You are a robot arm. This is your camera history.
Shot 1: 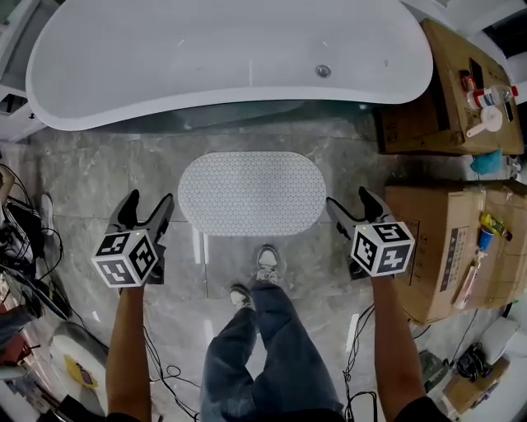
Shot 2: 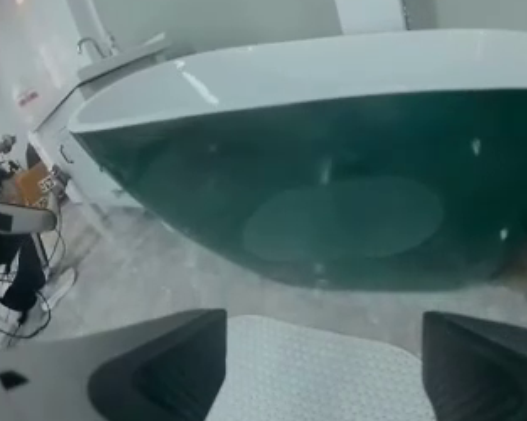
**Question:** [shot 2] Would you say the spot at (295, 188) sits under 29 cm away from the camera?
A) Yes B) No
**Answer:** B

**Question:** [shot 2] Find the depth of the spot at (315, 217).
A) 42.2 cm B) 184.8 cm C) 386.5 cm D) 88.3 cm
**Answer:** A

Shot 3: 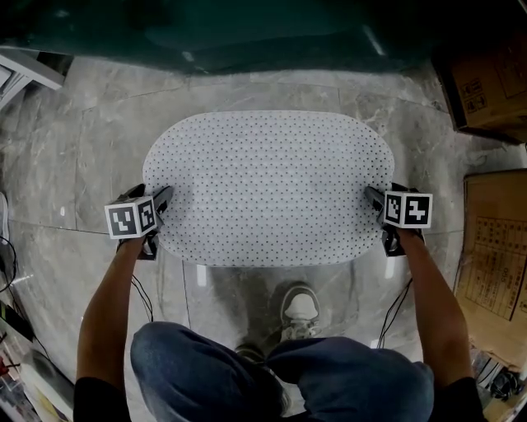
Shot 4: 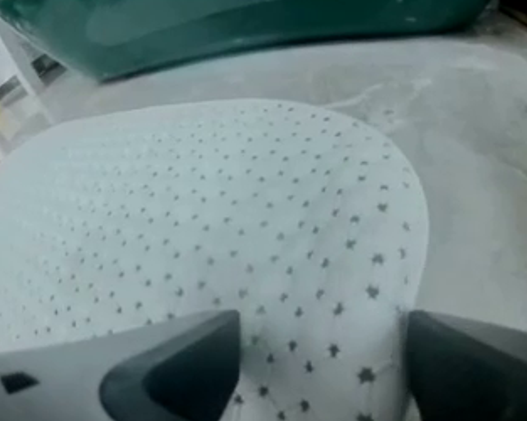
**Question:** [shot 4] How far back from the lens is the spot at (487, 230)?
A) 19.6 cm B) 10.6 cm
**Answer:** B

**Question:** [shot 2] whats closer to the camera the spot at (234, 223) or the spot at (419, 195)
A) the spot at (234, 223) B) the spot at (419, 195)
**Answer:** B

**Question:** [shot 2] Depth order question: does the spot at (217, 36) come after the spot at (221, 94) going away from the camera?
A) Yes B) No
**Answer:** A

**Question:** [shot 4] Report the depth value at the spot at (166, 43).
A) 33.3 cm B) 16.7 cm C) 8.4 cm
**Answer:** A

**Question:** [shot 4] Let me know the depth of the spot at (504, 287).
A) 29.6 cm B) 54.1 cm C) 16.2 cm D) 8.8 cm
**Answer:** D

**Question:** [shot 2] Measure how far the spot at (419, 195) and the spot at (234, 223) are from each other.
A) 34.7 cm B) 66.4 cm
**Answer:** A

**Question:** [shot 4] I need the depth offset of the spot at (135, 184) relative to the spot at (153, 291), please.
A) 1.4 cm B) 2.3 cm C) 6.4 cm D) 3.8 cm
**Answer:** C

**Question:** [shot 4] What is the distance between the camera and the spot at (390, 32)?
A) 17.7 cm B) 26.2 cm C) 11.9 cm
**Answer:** B

